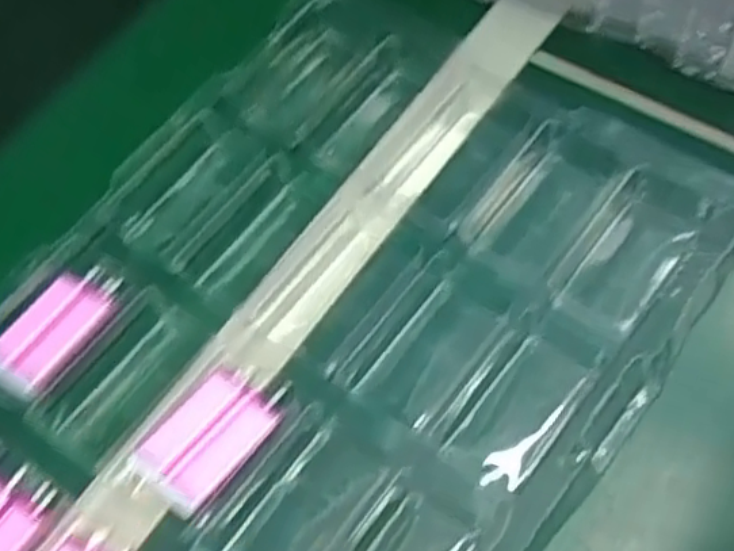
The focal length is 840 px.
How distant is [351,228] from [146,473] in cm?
16.0

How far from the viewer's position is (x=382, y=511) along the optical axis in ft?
1.229

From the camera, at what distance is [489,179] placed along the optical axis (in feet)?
1.496

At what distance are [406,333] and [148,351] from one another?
0.442ft

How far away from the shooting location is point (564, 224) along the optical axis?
0.438 meters

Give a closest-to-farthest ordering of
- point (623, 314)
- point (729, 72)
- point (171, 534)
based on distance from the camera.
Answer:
point (171, 534), point (623, 314), point (729, 72)

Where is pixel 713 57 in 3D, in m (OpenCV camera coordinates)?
(0.191, -0.119, 0.467)

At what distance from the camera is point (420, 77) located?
524 millimetres

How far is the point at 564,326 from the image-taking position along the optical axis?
0.409 metres

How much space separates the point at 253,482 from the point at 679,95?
315 millimetres

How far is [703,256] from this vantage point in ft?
1.284

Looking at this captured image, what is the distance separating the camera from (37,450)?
1.290ft

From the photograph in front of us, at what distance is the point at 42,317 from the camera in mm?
431

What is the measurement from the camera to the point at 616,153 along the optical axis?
0.444 m

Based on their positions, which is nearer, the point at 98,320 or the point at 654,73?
the point at 98,320

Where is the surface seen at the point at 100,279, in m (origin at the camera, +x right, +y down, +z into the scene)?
(-0.134, 0.003, 0.437)

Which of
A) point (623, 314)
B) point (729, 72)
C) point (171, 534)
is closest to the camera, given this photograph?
point (171, 534)

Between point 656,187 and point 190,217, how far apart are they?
0.251m

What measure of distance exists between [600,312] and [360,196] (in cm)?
13.9

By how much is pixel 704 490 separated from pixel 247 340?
0.250 m

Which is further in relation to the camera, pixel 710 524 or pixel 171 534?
pixel 710 524

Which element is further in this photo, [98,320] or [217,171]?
[217,171]

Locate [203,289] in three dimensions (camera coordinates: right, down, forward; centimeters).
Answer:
(-8.4, 0.8, 44.4)
